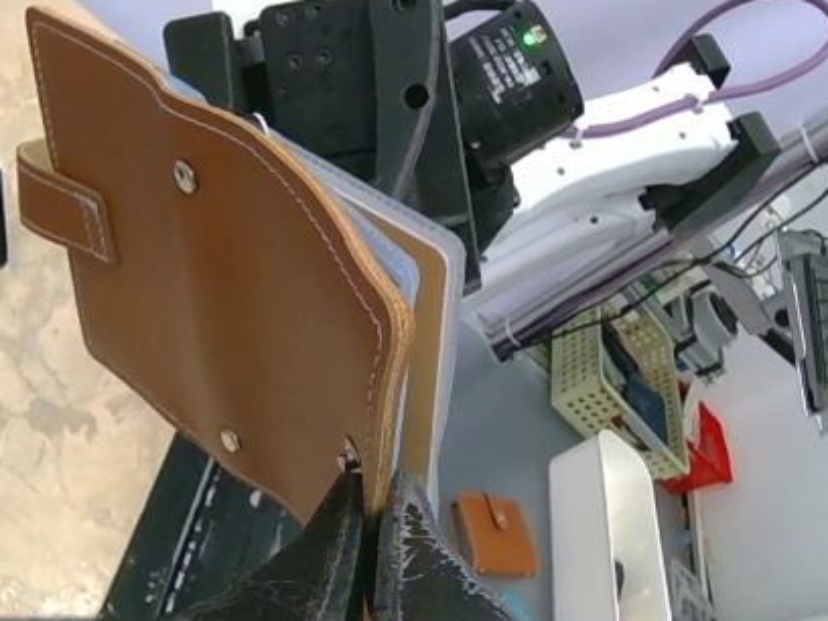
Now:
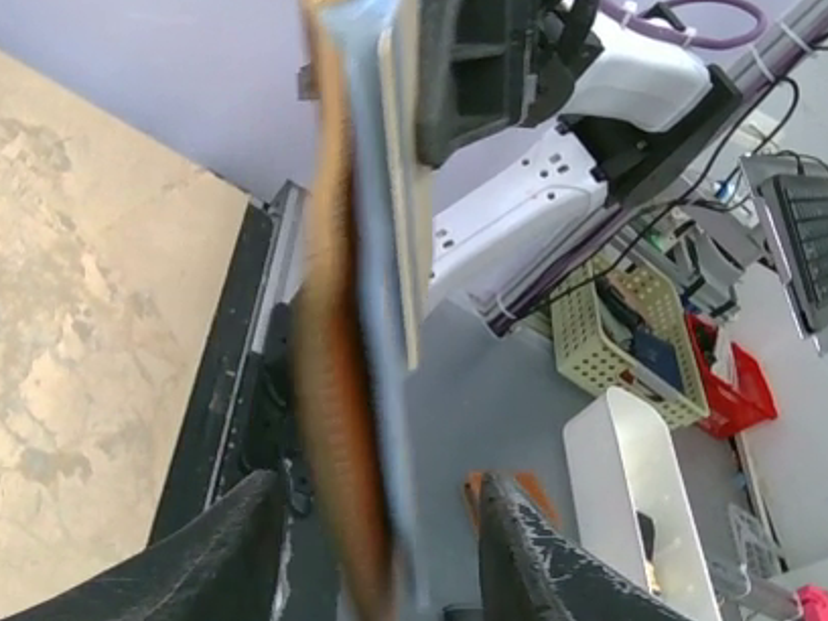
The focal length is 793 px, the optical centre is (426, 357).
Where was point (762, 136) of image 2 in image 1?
[791, 212]
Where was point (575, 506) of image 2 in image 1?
[552, 541]
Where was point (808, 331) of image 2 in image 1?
[813, 410]
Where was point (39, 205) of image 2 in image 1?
hidden
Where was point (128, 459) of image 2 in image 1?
[134, 425]
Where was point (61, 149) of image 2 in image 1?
hidden
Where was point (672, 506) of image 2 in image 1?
[646, 556]
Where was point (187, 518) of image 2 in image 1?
[184, 494]
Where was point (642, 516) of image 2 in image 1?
[616, 562]
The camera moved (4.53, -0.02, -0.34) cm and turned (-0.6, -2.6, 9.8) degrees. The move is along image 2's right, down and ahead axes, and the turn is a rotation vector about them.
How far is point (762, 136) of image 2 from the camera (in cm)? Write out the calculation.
Same point in image 1: (791, 212)
Lens distortion: small
Without the rotation = (791, 212) rotated by (0.6, 2.6, -9.8) degrees = (805, 136)
Shift in x = 805 − 762 = 43 px
Pixels from centre = 805 − 426 = 379 px
Depth = (focal length × move right − pixels from centre × move ahead) ÷ shift = (793 × 4.53 − 379 × (-0.34)) ÷ 43 = (3592.29 − (-128.86)) ÷ 43 = 3721.15 ÷ 43 = 86.5 cm
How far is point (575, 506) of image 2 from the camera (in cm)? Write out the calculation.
Same point in image 1: (552, 541)
Lens distortion: small
Without the rotation = (552, 541) rotated by (0.6, 2.6, -9.8) degrees = (618, 507)
Shift in x = 618 − 575 = 43 px
Pixels from centre = 618 − 426 = 192 px
Depth = (focal length × move right − pixels from centre × move ahead) ÷ shift = (793 × 4.53 − 192 × (-0.34)) ÷ 43 = (3592.29 − (-65.28)) ÷ 43 = 3657.57 ÷ 43 = 85.1 cm
